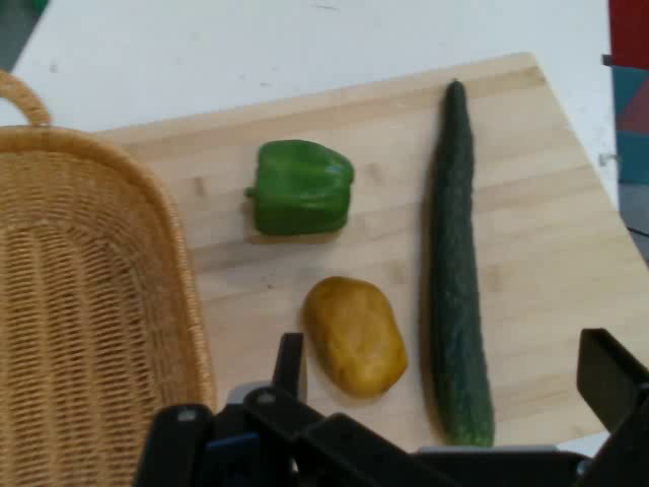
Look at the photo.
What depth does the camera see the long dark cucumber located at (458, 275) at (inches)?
18.1 inches

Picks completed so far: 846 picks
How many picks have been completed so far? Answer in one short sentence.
So far, 846 picks have been completed.

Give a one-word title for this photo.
Vegetables

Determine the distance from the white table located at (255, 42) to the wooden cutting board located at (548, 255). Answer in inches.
14.2 inches

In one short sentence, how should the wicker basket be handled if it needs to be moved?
Lift it gently by its handle or rim so the woven sides don't get crushed.

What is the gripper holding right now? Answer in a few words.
Nothing, it's empty.

